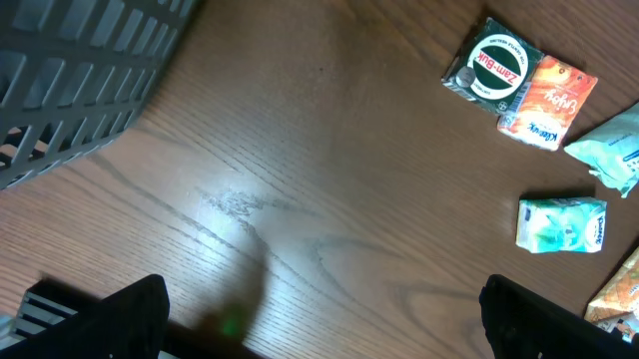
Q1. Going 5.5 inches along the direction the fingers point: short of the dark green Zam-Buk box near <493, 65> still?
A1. yes

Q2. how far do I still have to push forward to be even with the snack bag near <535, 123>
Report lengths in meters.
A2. 0.217 meters

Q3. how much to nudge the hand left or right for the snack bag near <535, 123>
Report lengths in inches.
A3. 7.7 inches right

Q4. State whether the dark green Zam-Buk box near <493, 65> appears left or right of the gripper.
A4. right

